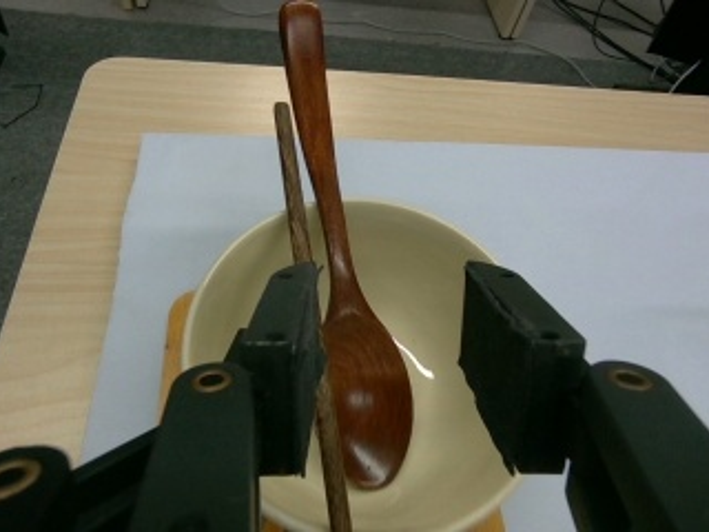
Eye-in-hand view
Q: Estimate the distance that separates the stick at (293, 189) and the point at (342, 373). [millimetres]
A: Somewhere around 70 millimetres.
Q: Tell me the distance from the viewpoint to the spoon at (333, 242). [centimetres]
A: It's about 18.0 centimetres away.
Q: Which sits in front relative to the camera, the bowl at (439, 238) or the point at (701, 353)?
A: The bowl at (439, 238) is closer to the camera.
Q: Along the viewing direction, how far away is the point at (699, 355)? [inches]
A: The point at (699, 355) sits about 10.1 inches away.
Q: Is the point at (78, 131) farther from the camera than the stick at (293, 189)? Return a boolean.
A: True
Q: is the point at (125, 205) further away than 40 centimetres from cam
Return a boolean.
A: False
